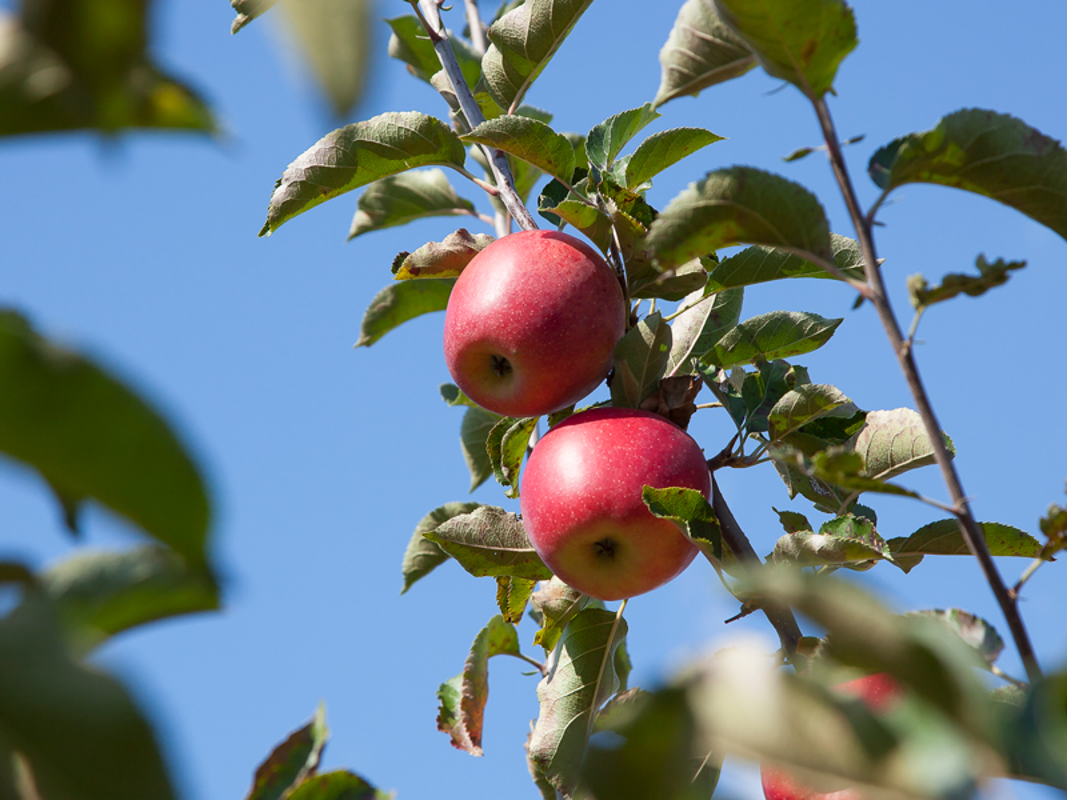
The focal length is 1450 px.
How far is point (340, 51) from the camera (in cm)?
28.1
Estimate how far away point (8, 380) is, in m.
0.30
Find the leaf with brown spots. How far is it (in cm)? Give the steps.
Pixel: (474, 687)
Edges: (452, 746), (500, 616)
Size in the image = sqrt((500 - 452)**2 + (746 - 616)**2) = 139 px
True size ~ 6.3 cm
Depth = focal length * true size / size in the image = 1450 * 6.3 / 139 = 65.7 cm
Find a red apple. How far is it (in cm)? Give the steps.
Pixel: (610, 500)
Edges: (595, 596), (624, 408)
Size in the image = sqrt((624 - 595)**2 + (596 - 408)**2) = 190 px
True size ~ 7.3 cm
Depth = focal length * true size / size in the image = 1450 * 7.3 / 190 = 55.7 cm
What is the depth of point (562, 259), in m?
0.58
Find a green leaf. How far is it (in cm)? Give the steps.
Pixel: (360, 162)
Edges: (272, 196), (448, 127)
Size in the image = sqrt((448 - 272)**2 + (196 - 127)**2) = 189 px
True size ~ 8.0 cm
Depth = focal length * true size / size in the image = 1450 * 8.0 / 189 = 61.4 cm
